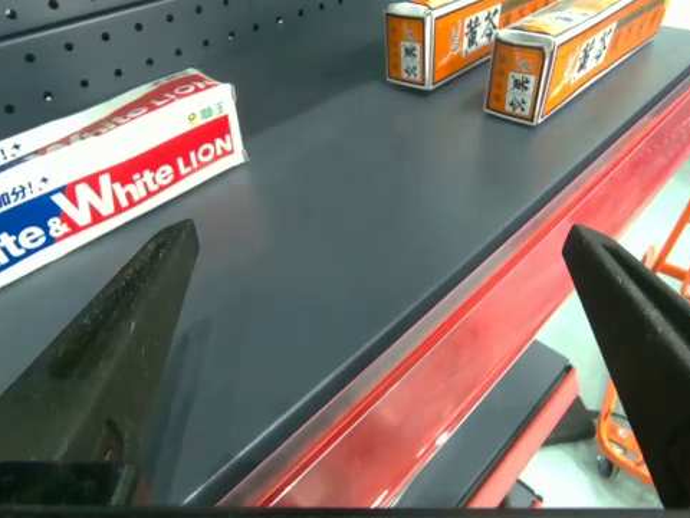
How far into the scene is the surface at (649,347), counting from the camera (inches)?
3.6 in.
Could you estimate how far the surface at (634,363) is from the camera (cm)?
9.5 cm.
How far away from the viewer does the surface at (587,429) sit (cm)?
95.9 cm.
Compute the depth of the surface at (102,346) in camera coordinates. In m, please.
0.085 m.
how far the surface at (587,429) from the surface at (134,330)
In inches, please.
42.4 in.
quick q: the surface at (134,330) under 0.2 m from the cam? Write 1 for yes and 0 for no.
1
